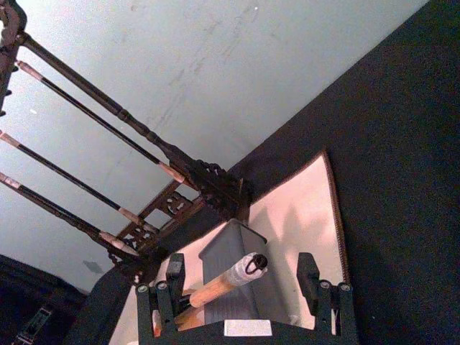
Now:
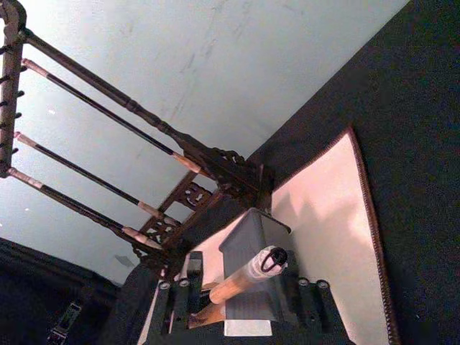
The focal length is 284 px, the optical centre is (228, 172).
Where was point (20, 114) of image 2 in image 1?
[4, 113]
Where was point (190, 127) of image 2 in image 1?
[173, 137]
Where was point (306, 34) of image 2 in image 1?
[289, 62]
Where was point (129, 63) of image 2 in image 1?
[119, 72]
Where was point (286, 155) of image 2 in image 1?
[265, 171]
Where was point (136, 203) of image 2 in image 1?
[117, 208]
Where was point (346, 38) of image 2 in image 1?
[324, 68]
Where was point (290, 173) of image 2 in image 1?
[268, 188]
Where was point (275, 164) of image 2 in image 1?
[254, 179]
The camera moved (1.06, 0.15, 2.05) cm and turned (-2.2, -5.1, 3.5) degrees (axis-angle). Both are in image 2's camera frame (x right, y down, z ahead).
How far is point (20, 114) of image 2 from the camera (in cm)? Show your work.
Same point in image 1: (4, 113)
Lens distortion: small
Corrected for the turn = (4, 113) rotated by (2.2, 5.1, -3.5) degrees = (38, 118)
Disparity in x = 38 - 20 = 18 px
Pixels from centre = 38 - 228 = -190 px
Depth = (focal length · move right - pixels from centre · move ahead) / disparity = (284 · 1.06 - (-190) · 2.05) / 18 = (301.04 - (-389.5)) / 18 = 690.54 / 18 = 38.4 cm
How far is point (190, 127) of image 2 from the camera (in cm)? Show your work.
Same point in image 1: (173, 137)
Lens distortion: small
Corrected for the turn = (173, 137) rotated by (2.2, 5.1, -3.5) degrees = (196, 129)
Disparity in x = 196 - 190 = 6 px, too small to triangulate
Depth ≈ 51.8 cm
